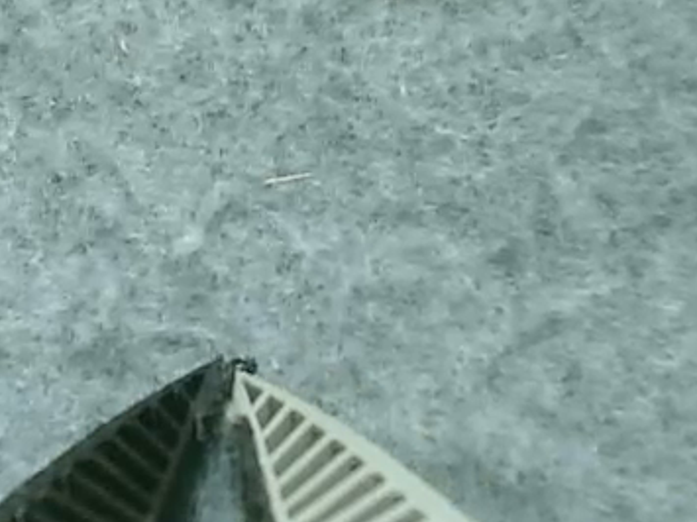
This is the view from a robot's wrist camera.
Query: Estimate the distance between the camera and the spot at pixel 313,154. Use inches. Answer in a sentence.
Result: The spot at pixel 313,154 sits about 5.5 in away.
Query: Would the spot at pixel 156,67 be more than 10 in from the camera in this shot? (yes/no)
Result: No.
Query: What's the range from the camera to the spot at pixel 395,167? Use inches. Tell me briefly.
Result: 5.5 in from the camera.
Query: Distance of the spot at pixel 211,352 from the lens? Use inches. Tell me briefly.
Result: 5.4 in or so.
Query: the depth at the spot at pixel 291,199? Use inches. Tell me briefly.
Result: 5.5 in or so.
Query: Any idea how far the spot at pixel 52,250 is from the spot at pixel 313,154? Use inches. Answer in a sentence.
Result: It comes to 1.8 in.
Query: Tell me how far into the scene the spot at pixel 550,75 sits, measured from the camera. Use inches. Tell me briefly.
Result: About 5.5 in.
Query: What's the z-distance of the spot at pixel 52,250 from the camera? Use inches. Tell me briefly.
Result: Roughly 5.5 in from the viewpoint.
